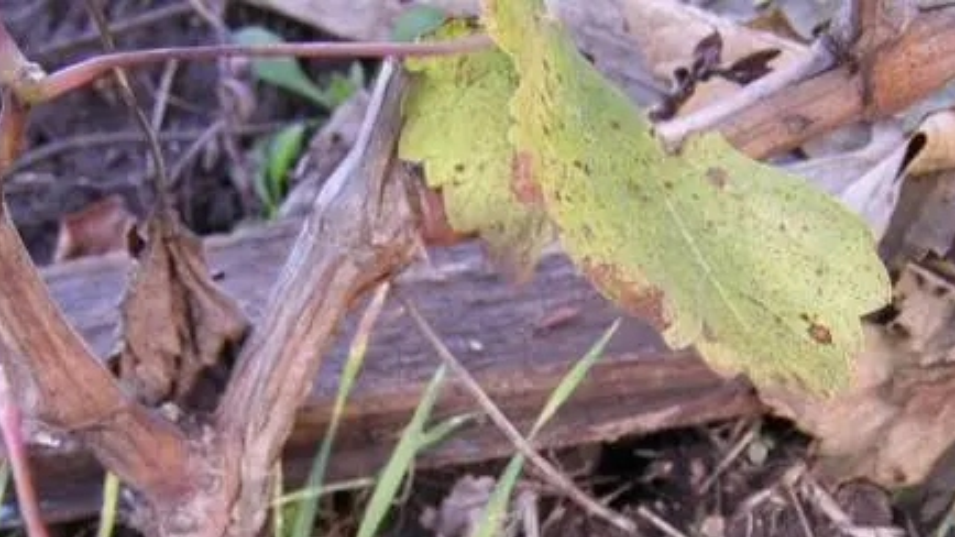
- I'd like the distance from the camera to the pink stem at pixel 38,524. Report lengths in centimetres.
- roughly 59 centimetres
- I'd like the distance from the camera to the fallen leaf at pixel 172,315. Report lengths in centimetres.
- roughly 56 centimetres
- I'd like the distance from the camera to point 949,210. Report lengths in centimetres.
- roughly 59 centimetres
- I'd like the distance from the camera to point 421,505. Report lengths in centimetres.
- roughly 61 centimetres
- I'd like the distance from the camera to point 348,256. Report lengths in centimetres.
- roughly 52 centimetres
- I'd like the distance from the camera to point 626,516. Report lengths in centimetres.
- roughly 60 centimetres
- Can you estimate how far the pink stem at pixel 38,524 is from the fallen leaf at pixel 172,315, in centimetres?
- roughly 7 centimetres
